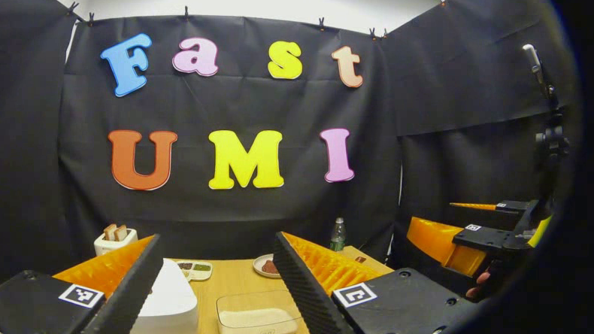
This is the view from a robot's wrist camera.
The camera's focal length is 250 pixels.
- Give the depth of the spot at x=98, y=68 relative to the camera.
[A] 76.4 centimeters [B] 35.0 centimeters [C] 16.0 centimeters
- A
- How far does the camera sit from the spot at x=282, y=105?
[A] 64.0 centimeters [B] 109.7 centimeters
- B
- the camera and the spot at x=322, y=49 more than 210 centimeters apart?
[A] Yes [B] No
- B
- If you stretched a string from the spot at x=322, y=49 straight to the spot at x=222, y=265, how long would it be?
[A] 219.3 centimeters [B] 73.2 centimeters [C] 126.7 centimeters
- C
